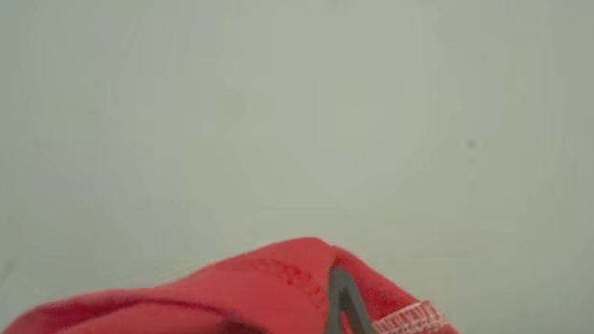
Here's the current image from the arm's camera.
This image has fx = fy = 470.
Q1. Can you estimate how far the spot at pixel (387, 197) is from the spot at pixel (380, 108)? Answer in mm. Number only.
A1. 81

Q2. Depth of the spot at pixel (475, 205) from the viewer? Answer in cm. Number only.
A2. 42.0

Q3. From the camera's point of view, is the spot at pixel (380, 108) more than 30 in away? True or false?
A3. False.

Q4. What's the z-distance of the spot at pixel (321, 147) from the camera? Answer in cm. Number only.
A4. 38.0

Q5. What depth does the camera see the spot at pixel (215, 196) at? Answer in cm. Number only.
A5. 38.7

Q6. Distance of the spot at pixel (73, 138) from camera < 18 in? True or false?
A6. True.

